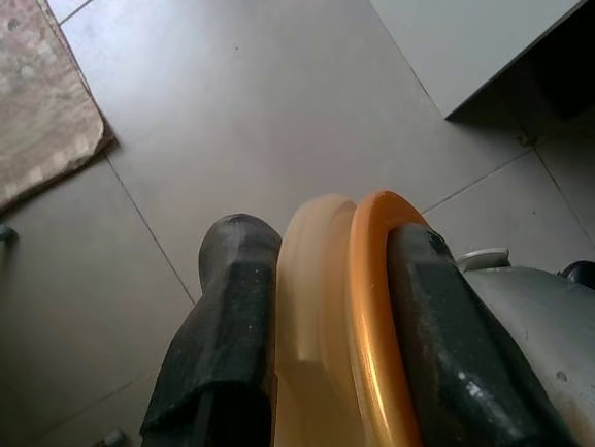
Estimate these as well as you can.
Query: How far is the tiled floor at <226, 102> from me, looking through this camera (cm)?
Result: I'd say 68.3 centimetres.
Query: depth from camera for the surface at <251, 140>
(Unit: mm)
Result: Somewhere near 682 millimetres.
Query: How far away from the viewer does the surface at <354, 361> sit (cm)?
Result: The surface at <354, 361> sits about 6.8 centimetres away.
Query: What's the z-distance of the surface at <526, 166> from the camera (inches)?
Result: Close to 24.7 inches.
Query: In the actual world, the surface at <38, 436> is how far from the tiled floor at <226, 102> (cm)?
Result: Close to 76.6 centimetres.
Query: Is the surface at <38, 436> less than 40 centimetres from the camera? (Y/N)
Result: N
